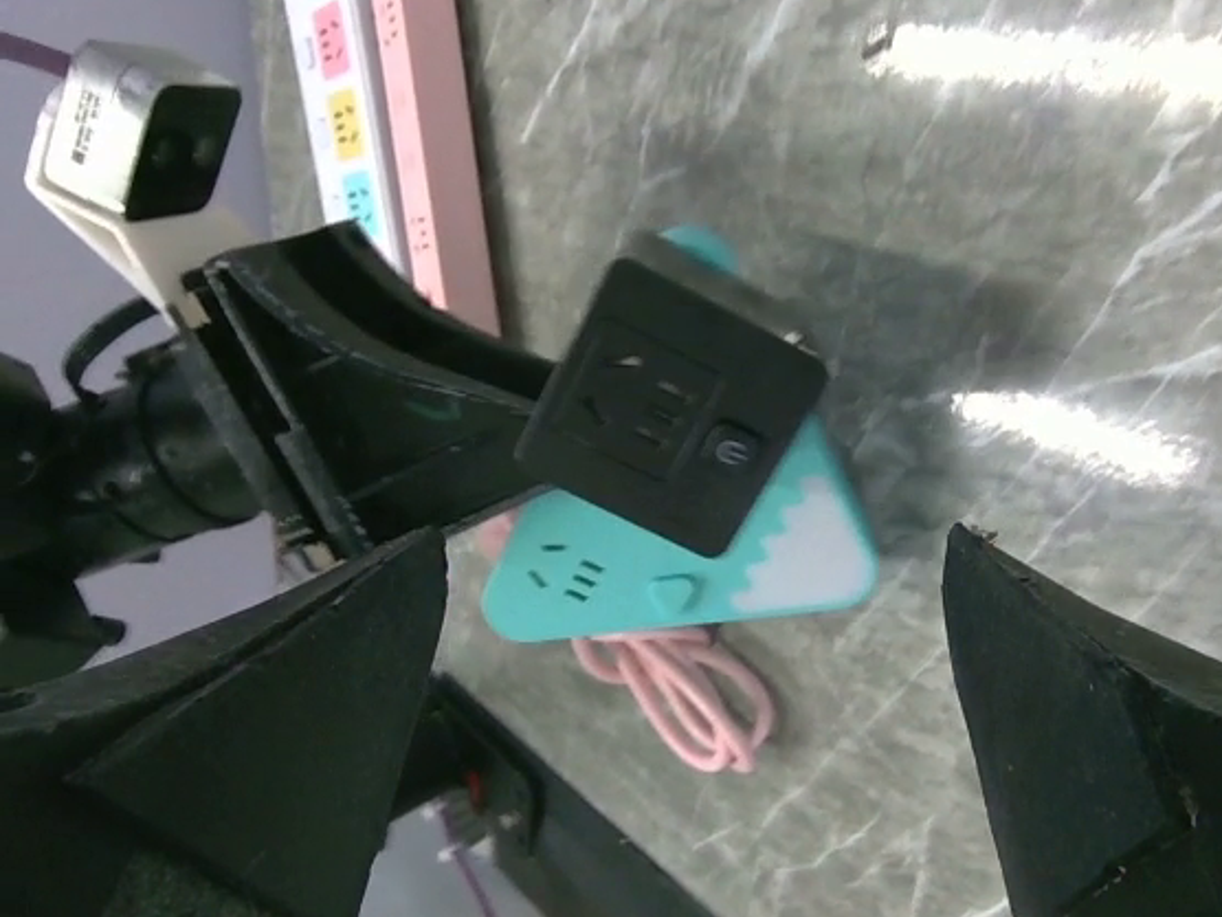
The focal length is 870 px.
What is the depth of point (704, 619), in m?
0.28
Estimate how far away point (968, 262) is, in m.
0.27
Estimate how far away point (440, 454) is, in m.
0.26
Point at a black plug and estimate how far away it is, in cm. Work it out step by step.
Pixel: (686, 385)
Endpoints: (573, 345), (782, 454)
Span in the image = √((782 - 573)² + (454 - 345)²) = 236 px
True span ≈ 5.6 cm
Distance from the camera = focal length · true span / span in the image = 870 · 5.6 / 236 = 20.6 cm
